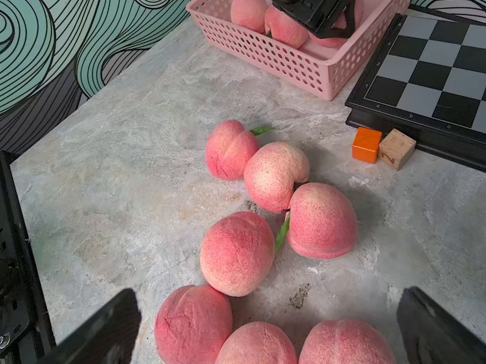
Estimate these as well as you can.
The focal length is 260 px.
Prompt: If the gripper's shell got scuffed by the small orange cube at [368, 138], which side, right or left in the camera's view, would the scuff least likely be on?
Response: left

Prompt: If the photo were rotated a quarter turn counterclockwise, would the pale wooden cube at [396, 146] end up nearer the bottom or top?
Response: top

